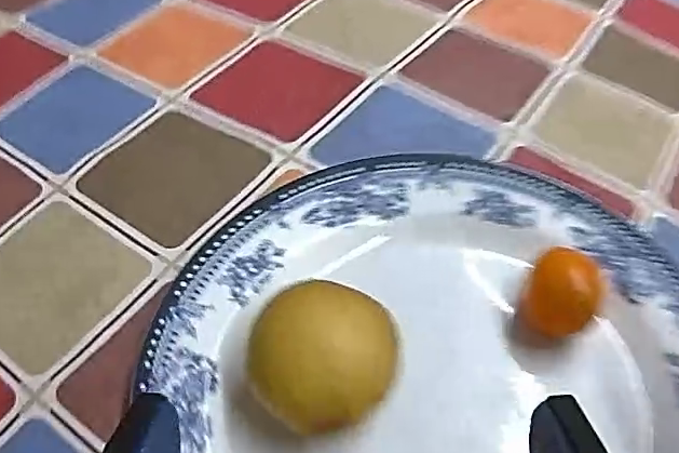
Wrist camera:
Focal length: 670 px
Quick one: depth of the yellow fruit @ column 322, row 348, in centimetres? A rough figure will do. Depth: 19 cm.
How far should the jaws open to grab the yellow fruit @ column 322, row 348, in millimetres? Just about 44 mm.
